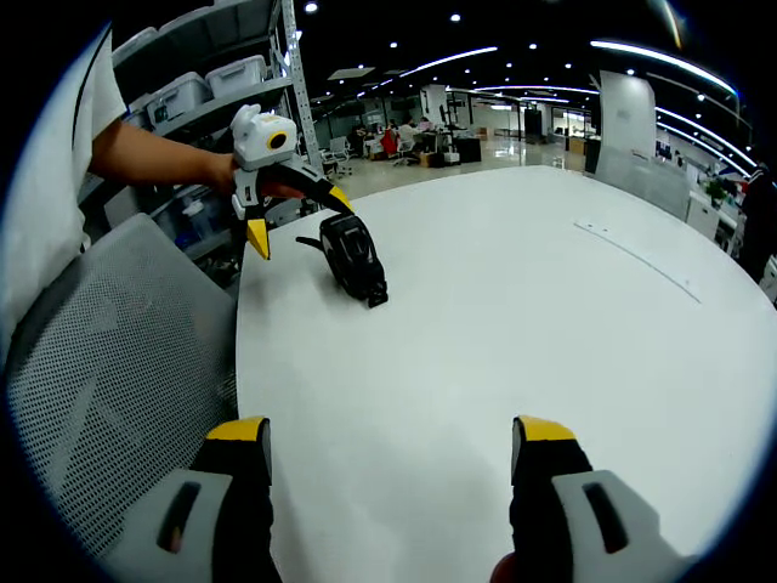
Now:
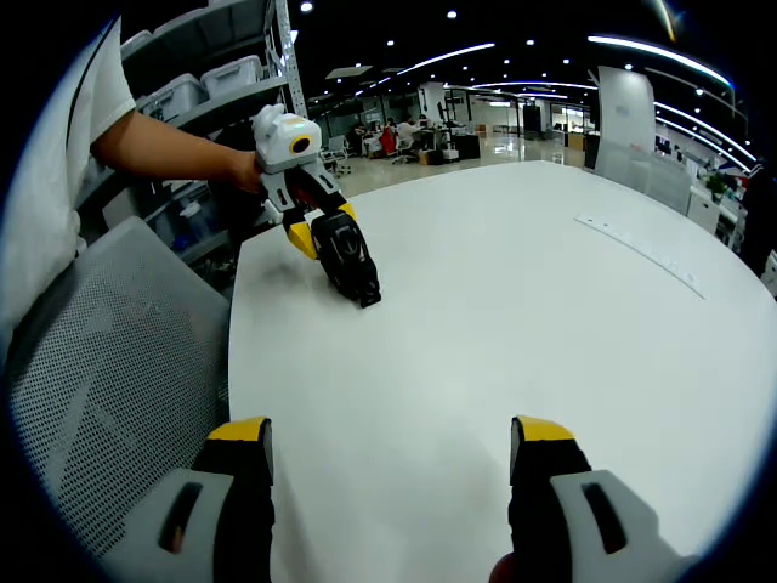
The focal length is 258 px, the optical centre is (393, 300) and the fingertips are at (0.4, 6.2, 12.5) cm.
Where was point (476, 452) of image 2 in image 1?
[473, 456]
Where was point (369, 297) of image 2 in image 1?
[377, 298]
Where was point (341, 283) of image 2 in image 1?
[349, 283]
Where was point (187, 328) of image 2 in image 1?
[192, 325]
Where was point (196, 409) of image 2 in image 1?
[201, 407]
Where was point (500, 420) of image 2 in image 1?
[498, 424]
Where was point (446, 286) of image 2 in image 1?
[450, 287]
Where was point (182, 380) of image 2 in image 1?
[187, 378]
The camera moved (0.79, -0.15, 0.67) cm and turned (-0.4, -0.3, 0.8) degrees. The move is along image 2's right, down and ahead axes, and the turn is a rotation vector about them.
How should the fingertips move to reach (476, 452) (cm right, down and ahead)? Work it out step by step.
Match in image 1: (473, 456)
Lens distortion: too large to triangulate
Depth by eye ≈ 13.8 cm
Right of the camera ≈ 5.3 cm
Down from the camera ≈ 9.7 cm
Offset = (right, down, depth) − fingertips = (5.3, 9.7, 13.8) − (0.4, 6.2, 12.5) = (4.9, 3.5, 1.3) cm
Would the fingertips close on that exact spot? no
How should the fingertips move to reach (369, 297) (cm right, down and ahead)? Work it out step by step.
Match in image 1: (377, 298)
Lens distortion: small
With the camera's turn undone = (377, 298) rotated by (0.4, 0.3, -0.8) degrees = (378, 296)
Parallax in x = 378 − 369 = 9 px, too small to triangulate
Depth by eye ≈ 26.2 cm
Right of the camera = (x − centre x) × depth / focal length = (369 − 393) × 26.2 / 258 = -2.4 cm
Down from the camera = (y − centre y) × depth / focal length = (297 − 300) × 26.2 / 258 = -0.3 cm
Offset = (right, down, depth) − fingertips = (-2.4, -0.3, 26.2) − (0.4, 6.2, 12.5) = (-2.8, -6.5, 13.7) cm
Would the fingertips close on that exact spot? no
